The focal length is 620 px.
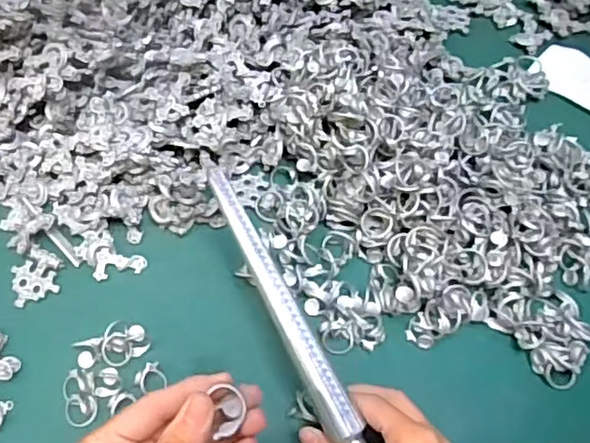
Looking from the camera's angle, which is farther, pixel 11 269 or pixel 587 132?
pixel 587 132

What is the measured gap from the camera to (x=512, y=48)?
1.924 feet

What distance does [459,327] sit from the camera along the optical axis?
1.478 ft

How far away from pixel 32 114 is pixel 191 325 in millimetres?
223

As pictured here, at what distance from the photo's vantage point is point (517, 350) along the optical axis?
451 millimetres

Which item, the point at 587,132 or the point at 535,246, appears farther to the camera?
the point at 587,132

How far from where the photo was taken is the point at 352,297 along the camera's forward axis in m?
0.46

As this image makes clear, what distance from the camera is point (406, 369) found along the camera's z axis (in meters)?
0.45

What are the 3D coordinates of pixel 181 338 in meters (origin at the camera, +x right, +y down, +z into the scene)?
(-0.083, 0.082, 0.444)

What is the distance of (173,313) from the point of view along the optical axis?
1.479 ft

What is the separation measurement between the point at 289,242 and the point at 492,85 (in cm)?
23.5

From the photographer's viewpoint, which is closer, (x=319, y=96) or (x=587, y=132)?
(x=319, y=96)

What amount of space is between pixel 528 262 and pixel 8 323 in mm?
377

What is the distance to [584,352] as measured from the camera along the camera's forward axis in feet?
1.42

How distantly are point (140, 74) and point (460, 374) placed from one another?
0.33 metres

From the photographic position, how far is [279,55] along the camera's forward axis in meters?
0.51

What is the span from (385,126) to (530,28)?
0.22 meters

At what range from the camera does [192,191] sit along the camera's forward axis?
18.81 inches

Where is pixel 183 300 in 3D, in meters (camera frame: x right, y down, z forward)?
(-0.084, 0.057, 0.455)

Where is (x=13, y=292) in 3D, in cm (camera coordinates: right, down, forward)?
(-21.2, 5.3, 44.5)

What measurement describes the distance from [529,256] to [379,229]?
104mm
